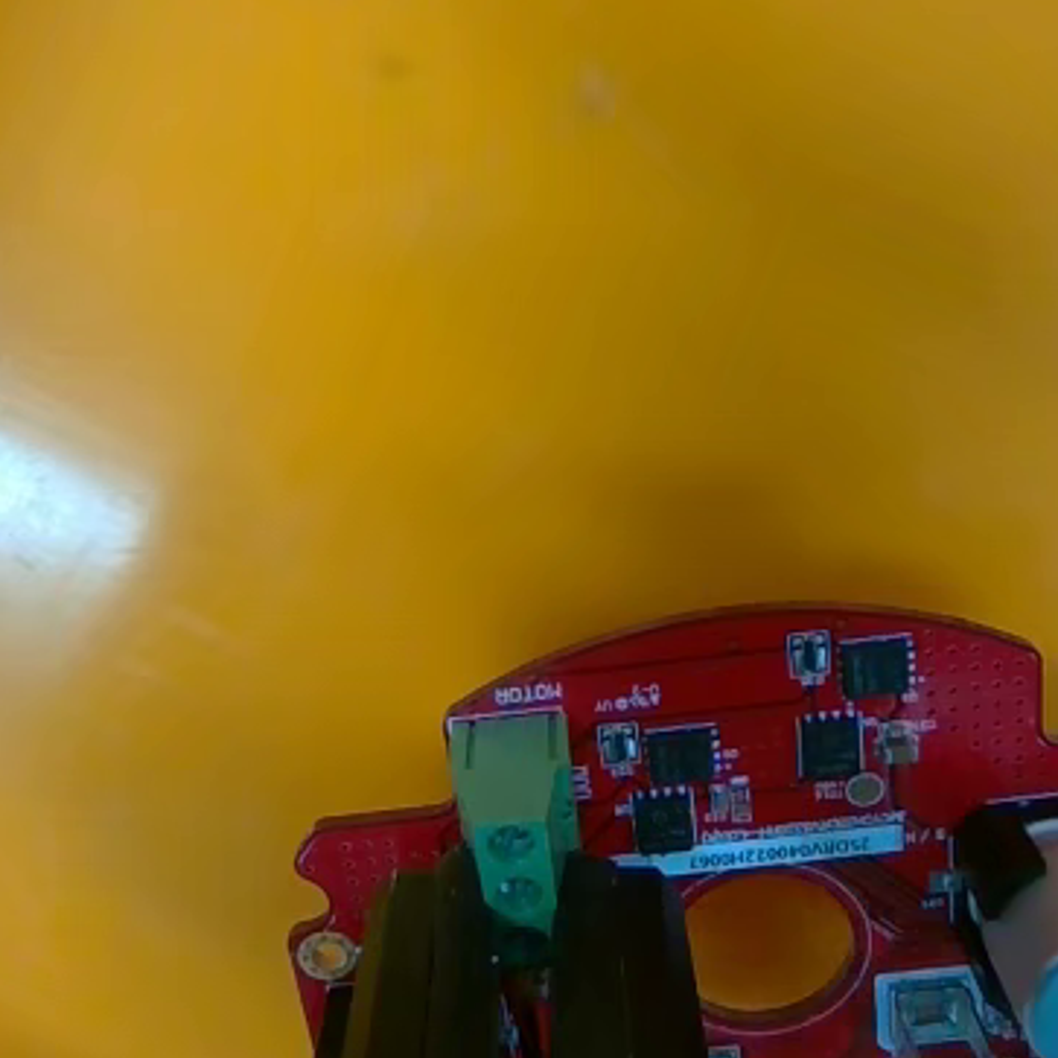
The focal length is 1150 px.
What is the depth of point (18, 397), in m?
0.116
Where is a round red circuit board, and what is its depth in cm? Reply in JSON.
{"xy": [835, 820], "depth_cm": 11.2}
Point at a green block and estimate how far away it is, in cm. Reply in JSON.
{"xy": [514, 805], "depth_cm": 10.2}
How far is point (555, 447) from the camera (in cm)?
11.7
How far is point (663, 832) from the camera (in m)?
0.113
